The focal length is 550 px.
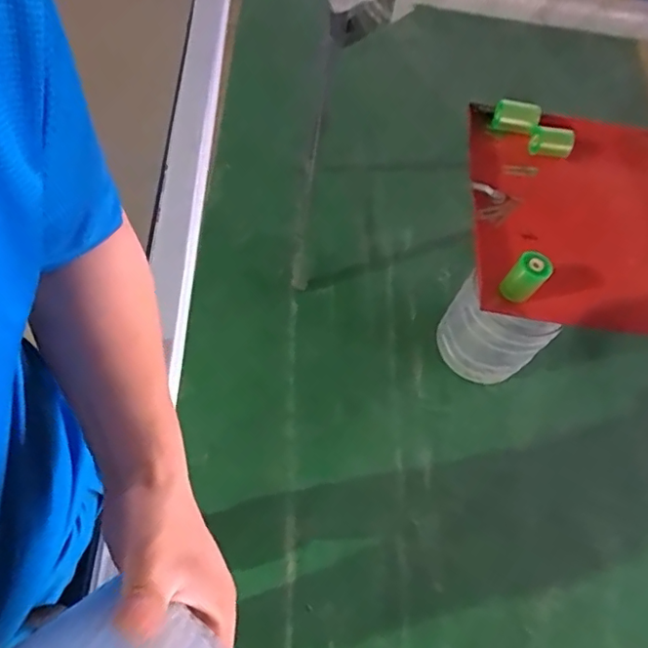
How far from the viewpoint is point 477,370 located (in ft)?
5.56

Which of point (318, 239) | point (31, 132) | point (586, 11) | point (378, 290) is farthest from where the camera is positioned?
point (318, 239)

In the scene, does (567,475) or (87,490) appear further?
(567,475)

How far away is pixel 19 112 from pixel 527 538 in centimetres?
165.7

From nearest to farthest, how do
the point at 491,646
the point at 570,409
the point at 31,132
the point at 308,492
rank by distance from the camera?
the point at 31,132, the point at 491,646, the point at 308,492, the point at 570,409

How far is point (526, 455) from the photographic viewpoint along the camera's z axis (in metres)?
1.68

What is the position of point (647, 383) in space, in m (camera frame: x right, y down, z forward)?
(1.119, 0.204, 1.896)

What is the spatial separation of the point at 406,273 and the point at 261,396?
773 millimetres

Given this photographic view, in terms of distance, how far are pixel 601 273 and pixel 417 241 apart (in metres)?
1.02

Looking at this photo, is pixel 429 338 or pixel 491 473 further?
pixel 429 338

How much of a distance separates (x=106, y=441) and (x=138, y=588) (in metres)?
0.11

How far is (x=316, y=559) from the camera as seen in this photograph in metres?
1.46

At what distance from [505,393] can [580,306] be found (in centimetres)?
65.0

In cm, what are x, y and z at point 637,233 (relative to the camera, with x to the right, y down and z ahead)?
(66.3, -19.1, 115.8)

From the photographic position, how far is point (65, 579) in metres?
0.47

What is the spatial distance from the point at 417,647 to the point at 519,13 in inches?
55.58

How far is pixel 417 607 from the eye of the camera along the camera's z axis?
4.668 ft

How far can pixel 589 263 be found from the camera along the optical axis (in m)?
1.13

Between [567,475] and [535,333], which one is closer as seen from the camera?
[535,333]

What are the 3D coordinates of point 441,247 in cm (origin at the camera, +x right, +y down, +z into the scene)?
(42.9, -28.0, 200.1)

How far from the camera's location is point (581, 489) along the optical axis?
5.475 feet

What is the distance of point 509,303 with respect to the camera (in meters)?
1.08

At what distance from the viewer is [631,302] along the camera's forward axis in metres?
1.14
